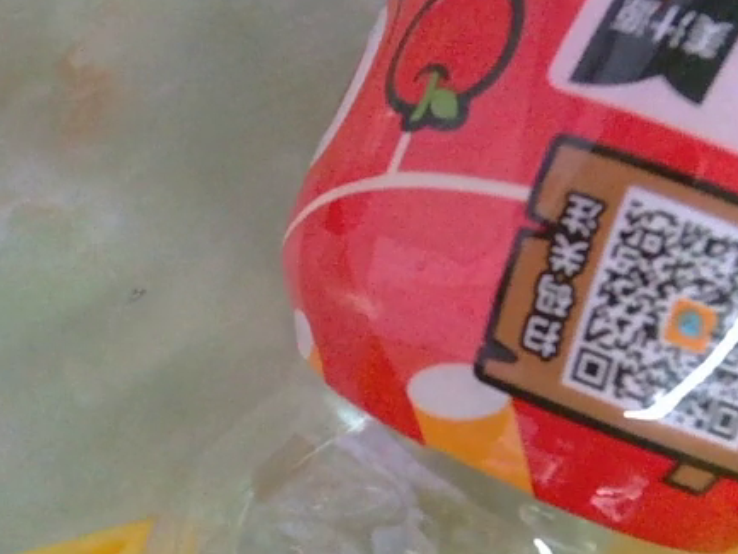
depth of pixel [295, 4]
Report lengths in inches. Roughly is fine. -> Roughly 4 in from the viewpoint.
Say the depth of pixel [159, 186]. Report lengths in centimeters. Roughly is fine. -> 11 cm, roughly.
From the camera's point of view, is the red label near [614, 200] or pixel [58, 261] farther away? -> The more distant is pixel [58, 261].
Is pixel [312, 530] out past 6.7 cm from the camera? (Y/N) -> Y
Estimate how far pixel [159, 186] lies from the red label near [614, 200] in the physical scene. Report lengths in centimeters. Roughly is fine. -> Around 8 cm.
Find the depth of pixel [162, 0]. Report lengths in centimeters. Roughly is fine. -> Its depth is about 11 cm.
